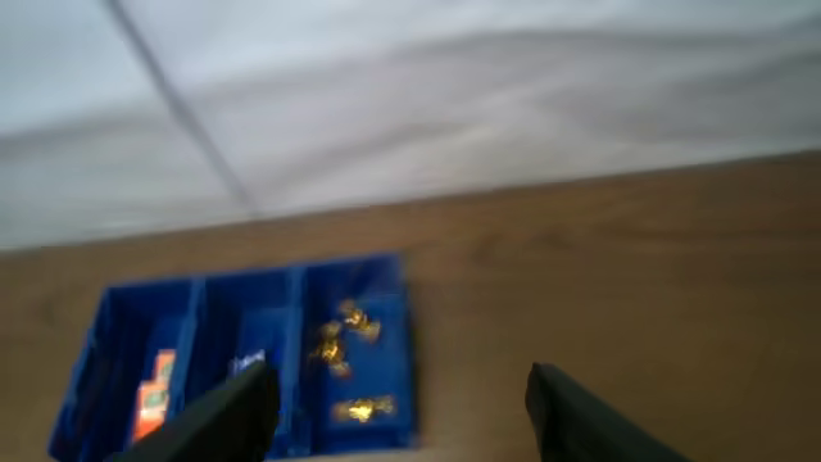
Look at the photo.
Query: Where is the gold candies at (332, 349) left-right relative to the gripper fingers, and how far? [meters] Use signs: + is right.
Result: -0.080
Query: In the left-right direction, how far is the tray at (117, 315) from the fingers? [meters] Count right as positive.
Result: -0.284
Query: Question for the scene: gripper goes 0.16 meters ahead in its facing direction — is the gold candies at (332, 349) still beyond it?
Result: Yes
Query: How far back from the lens is the tray at (117, 315)? [meters]
Result: 0.399
